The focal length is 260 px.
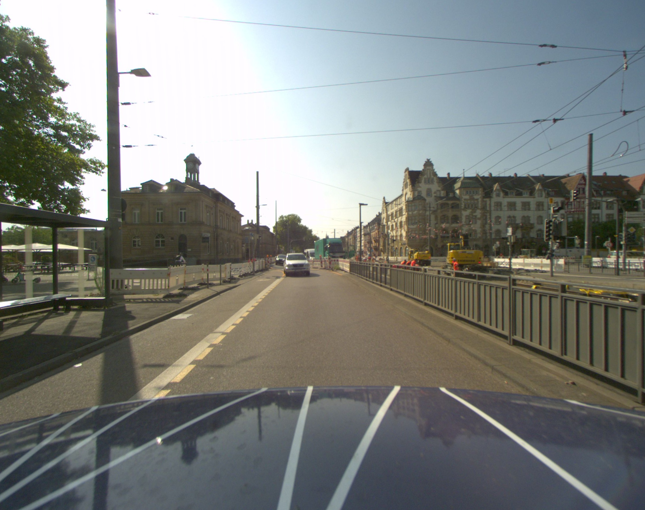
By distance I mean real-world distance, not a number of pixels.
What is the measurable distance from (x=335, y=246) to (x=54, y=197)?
81.1 feet

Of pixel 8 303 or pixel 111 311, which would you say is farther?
pixel 8 303

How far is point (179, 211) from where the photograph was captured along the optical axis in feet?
117

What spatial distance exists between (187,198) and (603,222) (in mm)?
95415

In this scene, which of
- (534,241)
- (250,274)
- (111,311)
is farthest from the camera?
(534,241)

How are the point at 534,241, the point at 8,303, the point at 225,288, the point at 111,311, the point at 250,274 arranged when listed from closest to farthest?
the point at 111,311
the point at 8,303
the point at 225,288
the point at 250,274
the point at 534,241

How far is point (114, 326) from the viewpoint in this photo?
5.89 meters

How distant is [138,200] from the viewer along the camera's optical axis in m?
35.2

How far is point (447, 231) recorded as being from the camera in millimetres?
66212

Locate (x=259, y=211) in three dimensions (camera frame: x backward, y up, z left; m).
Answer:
(-36.32, 6.15, 9.17)

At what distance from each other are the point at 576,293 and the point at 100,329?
1724cm

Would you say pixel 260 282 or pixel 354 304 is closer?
pixel 354 304

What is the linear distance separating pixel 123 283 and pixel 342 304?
7716 mm

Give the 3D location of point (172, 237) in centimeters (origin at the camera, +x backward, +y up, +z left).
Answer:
(-3636, 249, 2188)

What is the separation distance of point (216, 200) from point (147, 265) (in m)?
13.7

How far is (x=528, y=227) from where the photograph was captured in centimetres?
6715

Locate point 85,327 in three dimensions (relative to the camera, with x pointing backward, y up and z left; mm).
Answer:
(-5727, -1684, 5548)

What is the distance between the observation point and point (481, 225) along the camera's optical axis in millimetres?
64499

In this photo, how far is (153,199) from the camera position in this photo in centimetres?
3607

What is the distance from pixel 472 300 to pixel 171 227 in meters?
39.2

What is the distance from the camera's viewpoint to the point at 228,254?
45.4 metres

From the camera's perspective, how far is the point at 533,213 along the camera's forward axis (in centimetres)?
6732

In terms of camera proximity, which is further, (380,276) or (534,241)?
(534,241)
